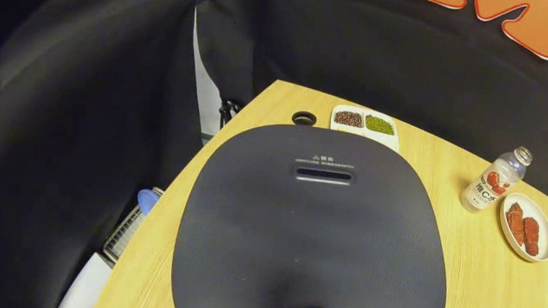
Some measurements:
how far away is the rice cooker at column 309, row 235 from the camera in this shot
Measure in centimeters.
roughly 18.6 cm
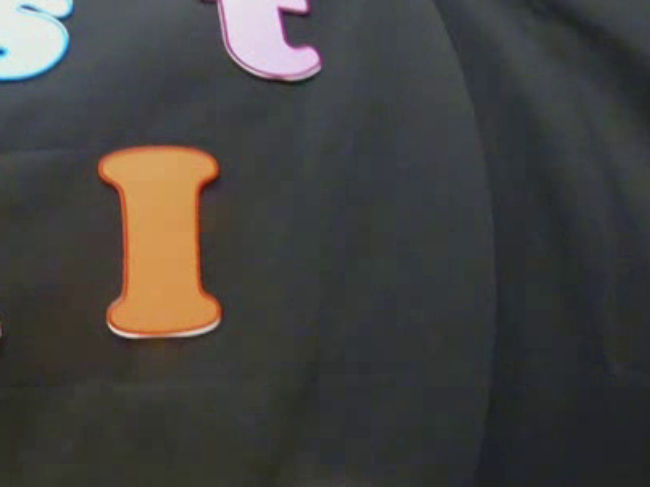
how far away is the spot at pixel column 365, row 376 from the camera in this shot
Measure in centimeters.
roughly 77.8 cm
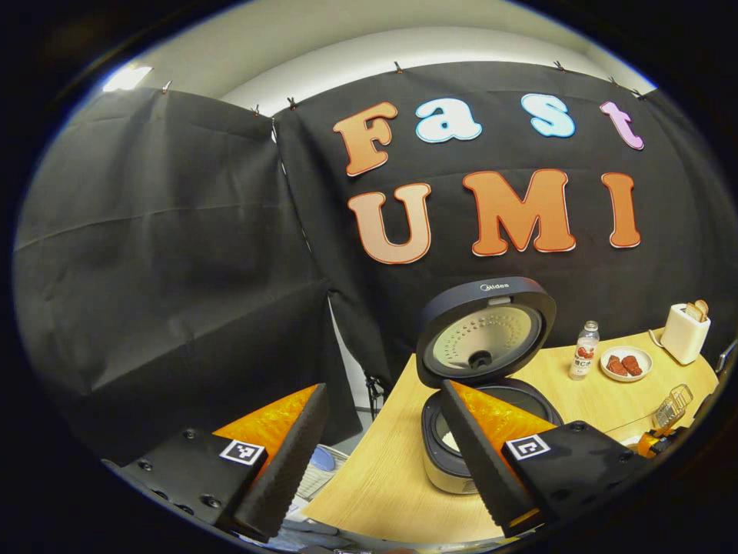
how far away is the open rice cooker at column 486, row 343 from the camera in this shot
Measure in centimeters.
roughly 38.3 cm
